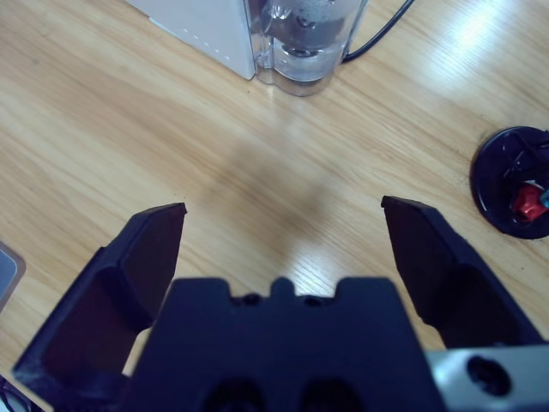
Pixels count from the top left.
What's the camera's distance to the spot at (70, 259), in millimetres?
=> 243 millimetres.
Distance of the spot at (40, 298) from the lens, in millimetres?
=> 240 millimetres.
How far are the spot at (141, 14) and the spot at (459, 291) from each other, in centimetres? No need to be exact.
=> 36 centimetres.
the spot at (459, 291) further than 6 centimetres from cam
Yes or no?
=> Yes.
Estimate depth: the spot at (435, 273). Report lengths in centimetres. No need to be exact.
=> 9 centimetres.
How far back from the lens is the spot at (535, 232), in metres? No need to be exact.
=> 0.24 metres.
